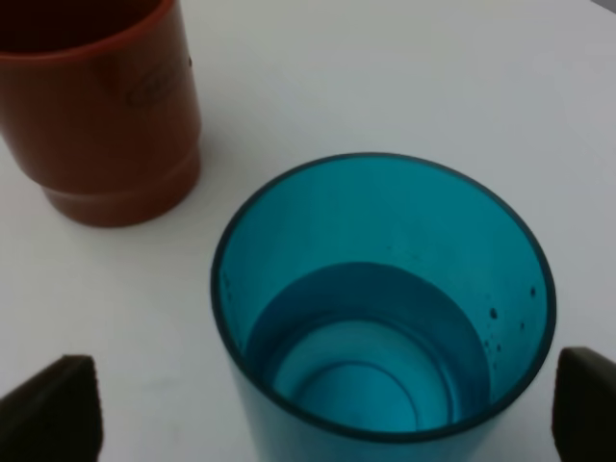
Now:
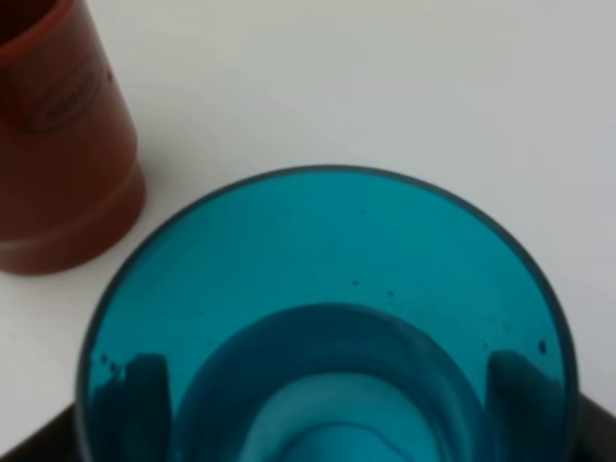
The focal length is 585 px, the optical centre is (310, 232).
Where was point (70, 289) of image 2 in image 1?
[135, 242]
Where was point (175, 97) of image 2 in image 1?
[227, 86]
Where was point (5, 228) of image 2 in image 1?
[91, 184]
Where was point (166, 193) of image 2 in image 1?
[217, 169]
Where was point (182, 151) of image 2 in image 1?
[232, 133]
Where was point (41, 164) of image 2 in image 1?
[132, 132]
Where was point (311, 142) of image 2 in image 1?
[345, 135]
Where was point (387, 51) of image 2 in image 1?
[416, 61]
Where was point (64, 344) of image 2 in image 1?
[130, 286]
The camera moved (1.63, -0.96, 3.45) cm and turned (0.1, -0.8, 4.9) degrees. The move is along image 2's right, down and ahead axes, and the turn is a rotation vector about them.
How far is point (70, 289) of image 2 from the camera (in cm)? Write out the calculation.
Same point in image 1: (135, 242)
Lens distortion: small
With the camera's turn undone = (135, 242) rotated by (-0.1, 0.8, -4.9) degrees = (145, 257)
Parallax in x = 145 - 70 = 75 px
Pixels from centre = 145 - 310 = -165 px
Depth = (focal length * move right - pixels from centre * move ahead) / parallax = (585 * 1.63 - (-165) * 3.45) / 75 = (953.55 - (-569.25)) / 75 = 1522.8 / 75 = 20.3 cm
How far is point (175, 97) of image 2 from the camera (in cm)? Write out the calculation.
Same point in image 1: (227, 86)
Lens distortion: small
With the camera's turn undone = (227, 86) rotated by (-0.1, 0.8, -4.9) degrees = (223, 95)
Parallax in x = 223 - 175 = 48 px
Pixels from centre = 223 - 310 = -87 px
Depth = (focal length * move right - pixels from centre * move ahead) / parallax = (585 * 1.63 - (-87) * 3.45) / 48 = (953.55 - (-300.15)) / 48 = 1253.7 / 48 = 26.1 cm
